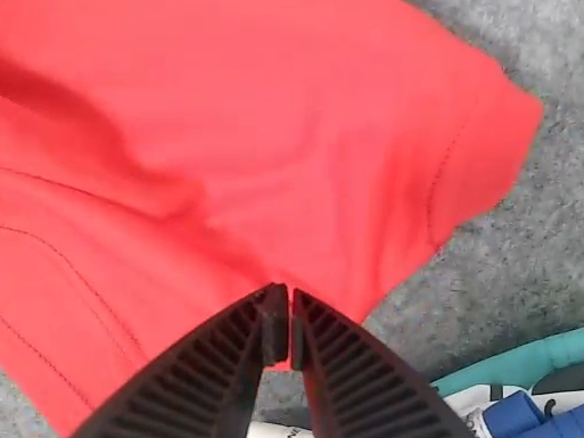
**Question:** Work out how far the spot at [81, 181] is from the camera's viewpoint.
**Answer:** 190 millimeters

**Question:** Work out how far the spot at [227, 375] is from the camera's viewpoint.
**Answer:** 98 millimeters

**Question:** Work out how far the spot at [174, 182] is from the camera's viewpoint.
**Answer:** 190 millimeters

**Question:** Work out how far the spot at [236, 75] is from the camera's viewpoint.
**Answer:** 176 millimeters

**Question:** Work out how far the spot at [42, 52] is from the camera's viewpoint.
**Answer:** 175 millimeters

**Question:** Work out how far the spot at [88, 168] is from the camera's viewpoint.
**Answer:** 188 millimeters

